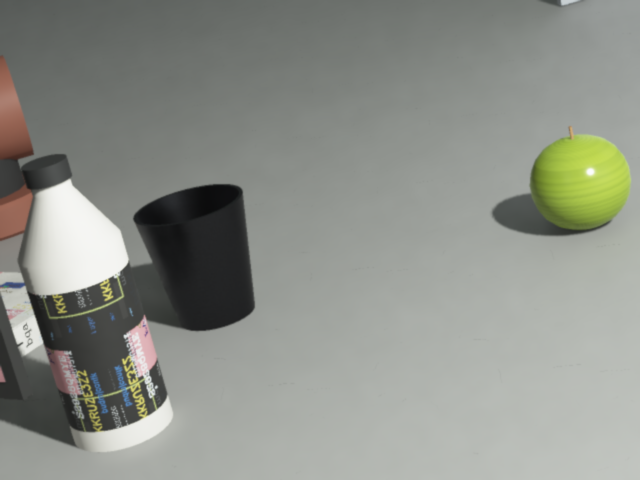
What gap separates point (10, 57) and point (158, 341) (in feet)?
4.751

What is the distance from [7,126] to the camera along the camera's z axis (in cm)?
147.9

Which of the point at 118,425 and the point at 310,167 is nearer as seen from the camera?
the point at 118,425

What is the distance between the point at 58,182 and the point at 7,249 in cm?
54.0

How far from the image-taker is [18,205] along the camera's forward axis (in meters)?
1.490

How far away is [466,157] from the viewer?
1.402m

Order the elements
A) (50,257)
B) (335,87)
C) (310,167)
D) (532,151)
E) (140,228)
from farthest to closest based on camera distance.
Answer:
1. (335,87)
2. (310,167)
3. (532,151)
4. (140,228)
5. (50,257)

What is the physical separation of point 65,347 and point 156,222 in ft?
0.742

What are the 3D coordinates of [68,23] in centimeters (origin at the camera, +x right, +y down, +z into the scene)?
(-45.2, -38.9, 268.0)

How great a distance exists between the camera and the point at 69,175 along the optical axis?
37.37 inches

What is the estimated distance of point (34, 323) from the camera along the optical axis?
3.902ft

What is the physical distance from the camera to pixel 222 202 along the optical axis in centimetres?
117.1

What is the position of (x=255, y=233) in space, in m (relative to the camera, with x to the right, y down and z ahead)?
(-0.058, -0.006, 1.334)

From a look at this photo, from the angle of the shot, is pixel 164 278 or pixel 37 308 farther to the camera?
pixel 164 278

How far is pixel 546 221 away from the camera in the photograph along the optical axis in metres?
1.196

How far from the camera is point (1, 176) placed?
1506 millimetres

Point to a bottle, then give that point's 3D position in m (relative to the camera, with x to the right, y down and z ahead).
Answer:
(89, 314), at (-0.147, 0.047, 0.949)

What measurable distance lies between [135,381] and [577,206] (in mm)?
369
